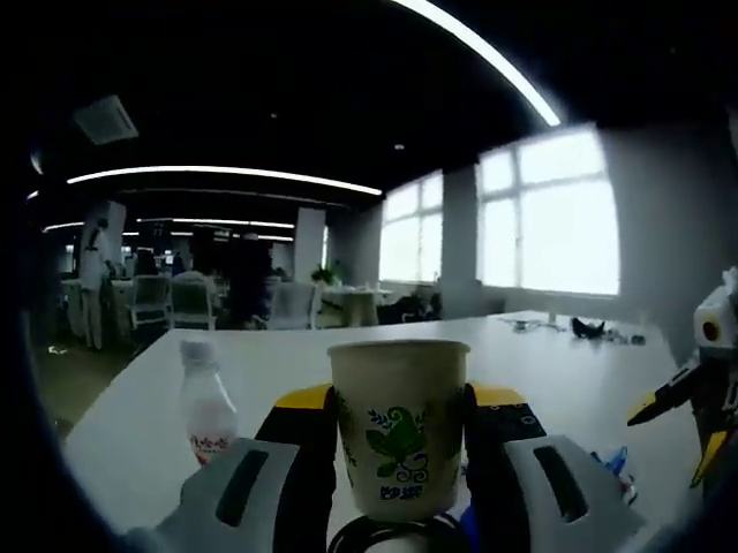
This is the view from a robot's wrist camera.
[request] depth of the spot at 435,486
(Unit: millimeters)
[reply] Roughly 79 millimeters from the viewpoint.
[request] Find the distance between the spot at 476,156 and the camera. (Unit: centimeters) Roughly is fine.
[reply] I'd estimate 287 centimeters.
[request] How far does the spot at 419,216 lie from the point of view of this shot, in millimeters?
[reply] The spot at 419,216 sits about 3874 millimeters away.
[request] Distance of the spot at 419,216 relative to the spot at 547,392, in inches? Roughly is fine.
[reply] Around 146 inches.
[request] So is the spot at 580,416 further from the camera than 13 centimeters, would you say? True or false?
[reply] True
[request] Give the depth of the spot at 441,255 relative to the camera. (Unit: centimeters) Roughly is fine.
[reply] Its depth is about 340 centimeters.
